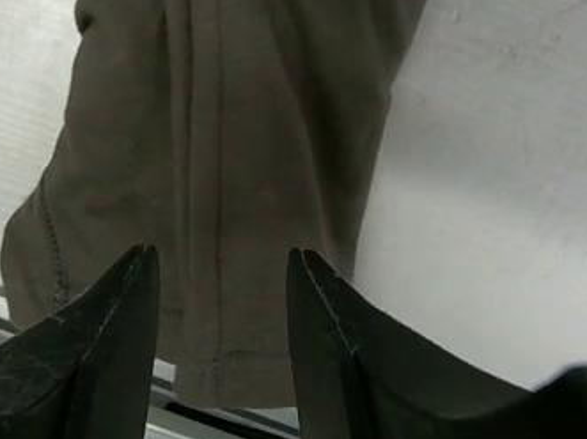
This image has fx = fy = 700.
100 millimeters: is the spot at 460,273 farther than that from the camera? Yes.
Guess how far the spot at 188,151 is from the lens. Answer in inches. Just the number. 6.9
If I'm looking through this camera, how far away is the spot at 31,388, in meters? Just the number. 0.073
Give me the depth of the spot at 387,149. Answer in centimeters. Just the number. 21.6
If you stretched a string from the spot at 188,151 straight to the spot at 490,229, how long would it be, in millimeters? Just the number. 105
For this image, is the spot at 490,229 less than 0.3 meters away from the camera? Yes.
